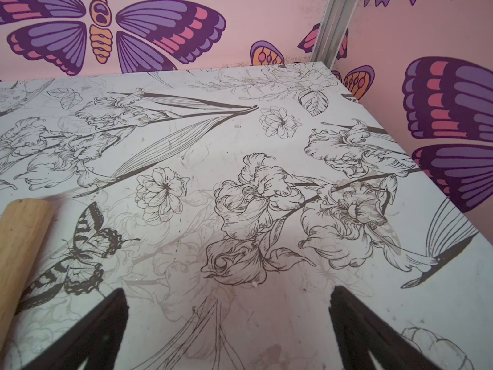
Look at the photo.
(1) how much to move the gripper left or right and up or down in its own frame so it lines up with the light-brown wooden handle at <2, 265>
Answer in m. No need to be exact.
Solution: 0.16 to the left and 0.03 down
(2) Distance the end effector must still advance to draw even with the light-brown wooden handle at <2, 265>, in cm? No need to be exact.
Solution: 4
